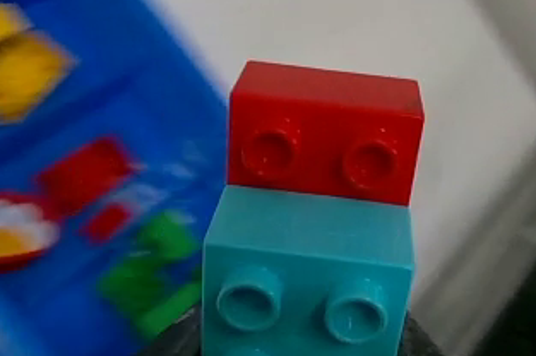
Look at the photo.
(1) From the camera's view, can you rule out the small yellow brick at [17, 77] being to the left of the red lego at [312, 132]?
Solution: No.
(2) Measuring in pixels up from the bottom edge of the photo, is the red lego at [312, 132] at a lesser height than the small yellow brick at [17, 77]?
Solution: Yes.
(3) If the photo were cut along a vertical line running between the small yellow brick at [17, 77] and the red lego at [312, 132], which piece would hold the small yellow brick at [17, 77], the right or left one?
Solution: Left.
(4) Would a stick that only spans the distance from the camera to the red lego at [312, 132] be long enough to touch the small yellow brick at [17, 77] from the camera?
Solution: No.
